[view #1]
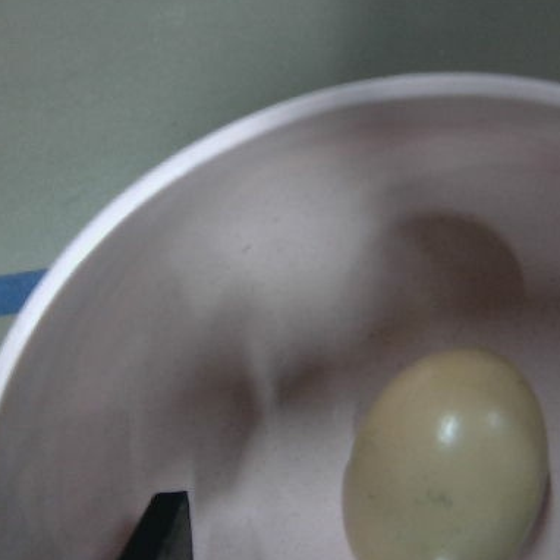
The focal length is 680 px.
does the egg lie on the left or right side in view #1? Right
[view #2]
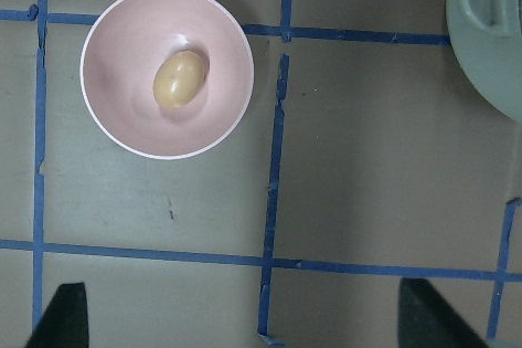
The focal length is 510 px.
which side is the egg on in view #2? Left
